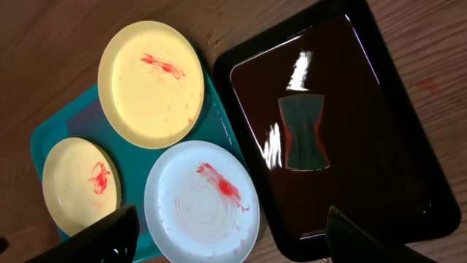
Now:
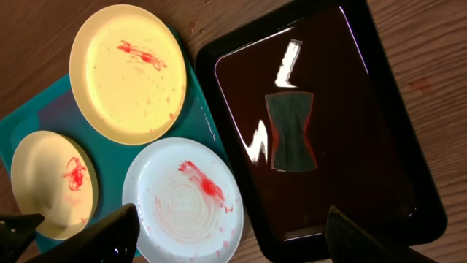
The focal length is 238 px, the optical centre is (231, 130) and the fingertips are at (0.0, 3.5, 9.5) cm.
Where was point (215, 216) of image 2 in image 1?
[232, 215]
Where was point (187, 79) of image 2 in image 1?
[204, 86]
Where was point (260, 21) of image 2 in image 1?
[271, 31]
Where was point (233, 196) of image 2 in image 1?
[249, 195]
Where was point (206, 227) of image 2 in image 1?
[223, 226]
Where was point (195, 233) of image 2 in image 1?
[213, 232]
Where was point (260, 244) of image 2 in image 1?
[277, 241]
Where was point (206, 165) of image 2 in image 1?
[222, 166]
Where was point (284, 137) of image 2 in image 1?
[296, 137]
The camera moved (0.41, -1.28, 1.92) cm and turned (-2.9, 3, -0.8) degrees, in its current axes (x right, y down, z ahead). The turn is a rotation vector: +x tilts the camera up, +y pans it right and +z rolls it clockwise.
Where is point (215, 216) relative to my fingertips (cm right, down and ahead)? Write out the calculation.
Same point in image 1: (232, 215)
Lens distortion: small
With the camera's turn undone = (232, 215) rotated by (2.9, -3, 0.8) degrees = (219, 202)
Shift in y = 202 - 216 = -14 px
Pixels from centre = 202 - 130 = 72 px
Depth = (focal length * move down - pixels from centre * move ahead) / shift = (238 * (-1.28) - 72 * 1.92) / (-14) = (-304.64 - 138.24) / (-14) = -442.88 / (-14) = 31.6 cm
Right of the camera = (x - centre x) * depth / focal length = (215 - 231) * 31.6 / 238 = -2.1 cm
Down from the camera = (y - centre y) * depth / focal length = (216 - 130) * 31.6 / 238 = 11.4 cm
Offset = (right, down, depth) - fingertips = (-2.1, 11.4, 31.6) - (0.0, 3.5, 9.5) = (-2.1, 7.9, 22.1) cm
If I closed now, would that point be between the fingertips? no
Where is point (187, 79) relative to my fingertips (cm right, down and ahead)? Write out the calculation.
Same point in image 1: (204, 86)
Lens distortion: small
With the camera's turn undone = (204, 86) rotated by (2.9, -3, 0.8) degrees = (192, 73)
Shift in y = 73 - 79 = -6 px, too small to triangulate
Depth ≈ 30.0 cm
Right of the camera = (x - centre x) * depth / focal length = (187 - 231) * 30.0 / 238 = -5.5 cm
Down from the camera = (y - centre y) * depth / focal length = (79 - 130) * 30.0 / 238 = -6.4 cm
Offset = (right, down, depth) - fingertips = (-5.5, -6.4, 30.0) - (0.0, 3.5, 9.5) = (-5.5, -9.9, 20.5) cm
If I closed now, would that point be between the fingertips? no
